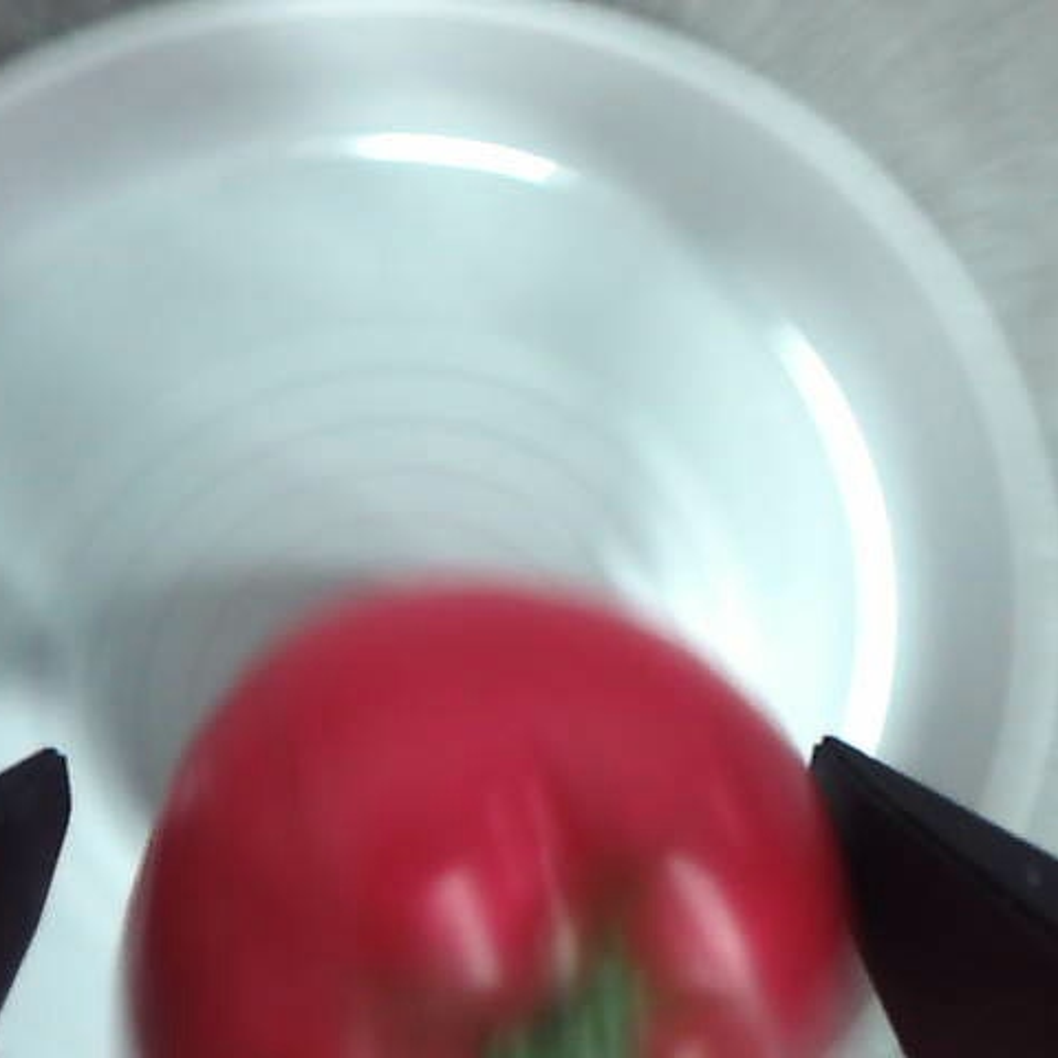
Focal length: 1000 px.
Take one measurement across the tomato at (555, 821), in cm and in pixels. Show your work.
Physical span ≈ 7.6 cm
Edge pixels: (159, 821), (825, 821)
Apparent span = 825 − 159 = 666 px
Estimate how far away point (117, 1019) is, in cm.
15.7
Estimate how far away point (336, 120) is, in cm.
12.2
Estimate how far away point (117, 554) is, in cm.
13.7
